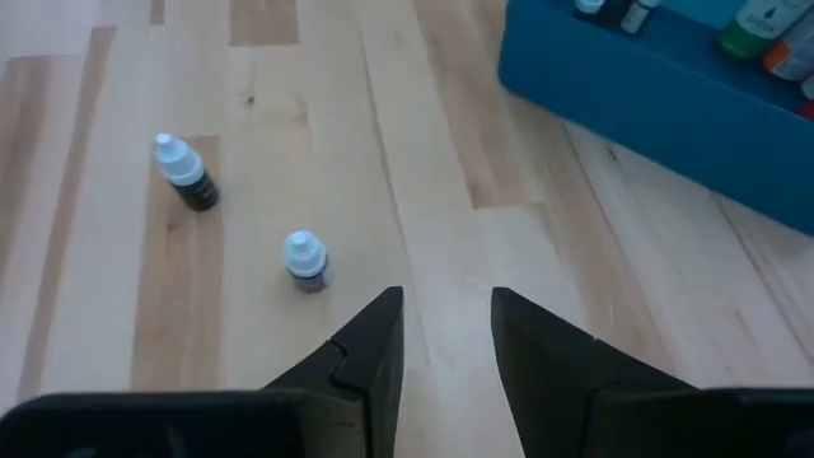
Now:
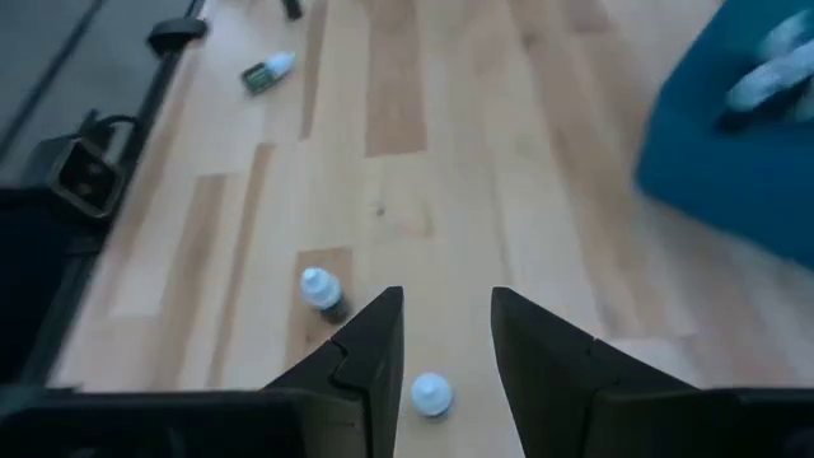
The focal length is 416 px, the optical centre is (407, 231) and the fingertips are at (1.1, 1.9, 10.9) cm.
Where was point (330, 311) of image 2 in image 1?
[189, 189]
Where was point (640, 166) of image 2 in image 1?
[501, 56]
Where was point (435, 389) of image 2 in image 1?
[306, 242]
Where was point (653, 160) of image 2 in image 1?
[512, 49]
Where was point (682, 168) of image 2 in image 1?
[537, 52]
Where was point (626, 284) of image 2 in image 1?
[489, 161]
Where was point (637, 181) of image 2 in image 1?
[499, 75]
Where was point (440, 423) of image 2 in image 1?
[317, 291]
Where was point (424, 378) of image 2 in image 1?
[296, 235]
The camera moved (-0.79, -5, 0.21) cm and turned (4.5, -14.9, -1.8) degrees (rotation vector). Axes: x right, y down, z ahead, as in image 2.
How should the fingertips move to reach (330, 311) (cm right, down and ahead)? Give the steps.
Match in image 1: (189, 189)
Lens distortion: small
Corrected for the turn = (189, 189) rotated by (-4.5, 14.9, 1.8) degrees = (314, 220)
Parallax in y = 220 − 311 = -91 px
Pixels from centre = 220 − 231 = -11 px
Depth = (focal length × move down − pixels from centre × move ahead) ÷ parallax = (416 × (-5) − (-11) × 0.21) ÷ (-91) = (-2080 − (-2.31)) ÷ (-91) = -2077.69 ÷ (-91) = 22.8 cm
Right of the camera = (x − centre x) × depth ÷ focal length = (330 − 407) × 22.8 ÷ 416 = -4.2 cm
Down from the camera = (y − centre y) × depth ÷ focal length = (311 − 231) × 22.8 ÷ 416 = 4.4 cm
Offset = (right, down, depth) − fingertips = (-4.2, 4.4, 22.8) − (1.1, 1.9, 10.9) = (-5.3, 2.5, 11.9) cm
Between the fingers? no
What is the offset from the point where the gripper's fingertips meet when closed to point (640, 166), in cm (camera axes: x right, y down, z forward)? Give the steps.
Match in image 1: (501, 56)
Lens distortion: small
Corrected for the turn = (501, 56) rotated by (-4.5, 14.9, 1.8) degrees = (625, 83)
Parallax in y = 83 − 166 = -83 px
Pixels from centre = 83 − 231 = -148 px
Depth = (focal length × move down − pixels from centre × move ahead) ÷ parallax = (416 × (-5) − (-148) × 0.21) ÷ (-83) = (-2080 − (-31.08)) ÷ (-83) = -2048.92 ÷ (-83) = 24.7 cm
Right of the camera ≈ 14.0 cm
Down from the camera ≈ -4.0 cm
Offset = (right, down, depth) − fingertips = (14.0, -4.0, 24.7) − (1.1, 1.9, 10.9) = (12.9, -5.9, 13.8) cm
Between the fingers? no
